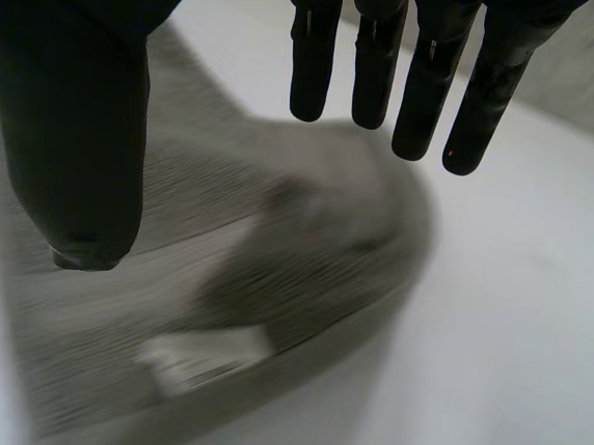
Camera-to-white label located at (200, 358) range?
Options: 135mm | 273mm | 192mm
192mm
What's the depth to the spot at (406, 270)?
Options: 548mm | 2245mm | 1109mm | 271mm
271mm
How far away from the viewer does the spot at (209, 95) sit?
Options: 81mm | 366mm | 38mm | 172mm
366mm
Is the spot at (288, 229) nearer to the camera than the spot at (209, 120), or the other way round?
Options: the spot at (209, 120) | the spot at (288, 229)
the spot at (288, 229)
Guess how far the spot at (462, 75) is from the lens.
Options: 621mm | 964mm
621mm
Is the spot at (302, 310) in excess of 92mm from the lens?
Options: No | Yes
Yes
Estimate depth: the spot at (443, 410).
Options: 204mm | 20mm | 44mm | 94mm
204mm
